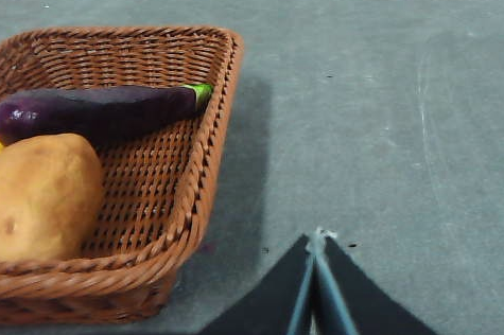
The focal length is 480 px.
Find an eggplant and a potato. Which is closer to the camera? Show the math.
Eggplant: pixel (101, 111), depth ≈ 31.0 cm
Potato: pixel (36, 199), depth ≈ 22.8 cm
Comparison: 22.8 < 31.0
Closer to the camera: potato
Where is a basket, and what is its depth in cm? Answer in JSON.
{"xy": [201, 179], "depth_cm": 24.5}
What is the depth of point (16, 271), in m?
0.197
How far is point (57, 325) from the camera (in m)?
0.247
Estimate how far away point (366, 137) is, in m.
0.401
